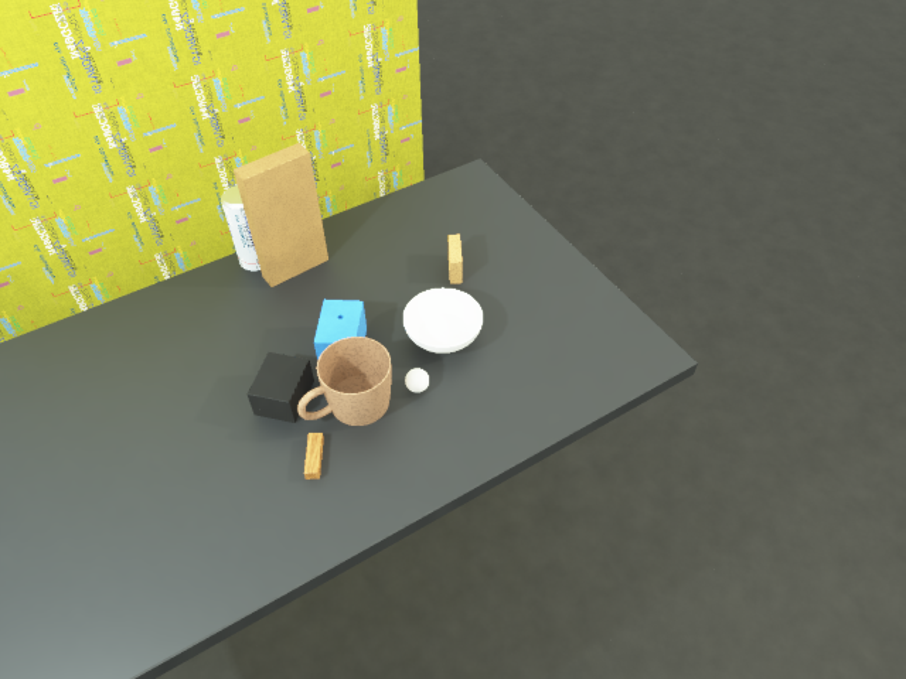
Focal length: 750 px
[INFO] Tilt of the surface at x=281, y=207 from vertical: 0°
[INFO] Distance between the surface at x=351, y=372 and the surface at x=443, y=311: 0.172 metres
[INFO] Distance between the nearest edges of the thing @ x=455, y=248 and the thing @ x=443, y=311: 0.049 metres
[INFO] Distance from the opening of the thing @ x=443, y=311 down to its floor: 0.032 metres
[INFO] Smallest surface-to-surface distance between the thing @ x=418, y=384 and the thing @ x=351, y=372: 0.022 metres
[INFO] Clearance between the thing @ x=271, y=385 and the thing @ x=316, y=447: 0.033 metres
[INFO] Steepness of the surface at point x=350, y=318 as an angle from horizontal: 0°
